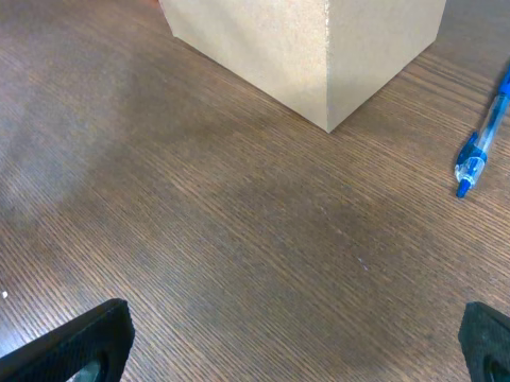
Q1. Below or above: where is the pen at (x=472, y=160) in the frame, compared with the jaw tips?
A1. above

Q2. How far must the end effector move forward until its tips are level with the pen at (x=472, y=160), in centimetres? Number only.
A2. 13.0

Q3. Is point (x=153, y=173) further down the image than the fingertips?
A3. no

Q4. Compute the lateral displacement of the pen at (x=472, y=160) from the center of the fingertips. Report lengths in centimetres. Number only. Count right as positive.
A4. 10.7

